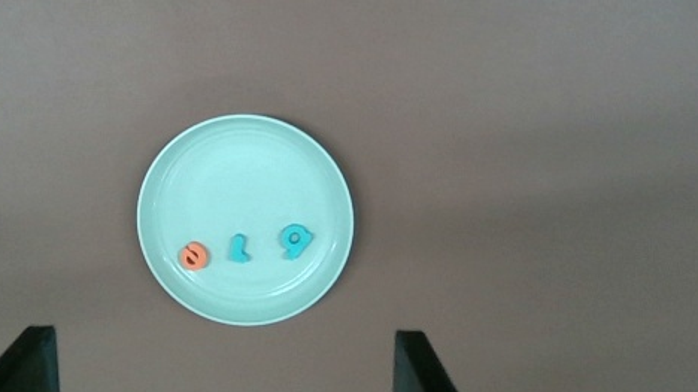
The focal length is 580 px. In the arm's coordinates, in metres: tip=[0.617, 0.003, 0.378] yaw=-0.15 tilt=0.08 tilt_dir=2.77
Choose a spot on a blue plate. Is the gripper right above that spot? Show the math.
Blue plate: at (243, 213)
Going straight down, the gripper lands at: (285, 158)
Gap right in the picture ≈ -0.040 m
Gap up in the picture ≈ -0.054 m
Picture right, in the arm's axes = (cos(yaw), sin(yaw)) = (cos(-0.15), sin(-0.15)) = (0.989, -0.149)
Picture up, in the arm's axes = (-sin(yaw), cos(yaw)) = (0.149, 0.989)
Move = gap right * picture right + gap up * picture up = -0.040 * (0.989, -0.149) + (-0.054) * (0.149, 0.989) = (-0.048, -0.047) m
Goal = tip + move = (0.617, 0.003) + (-0.048, -0.047) = (0.569, -0.044) m
Distance to move = sqrt((-0.048)^2 + (-0.047)^2) = 0.067 m
Lined up (within 0.02 m)? 0.067 >= 0.02, so no
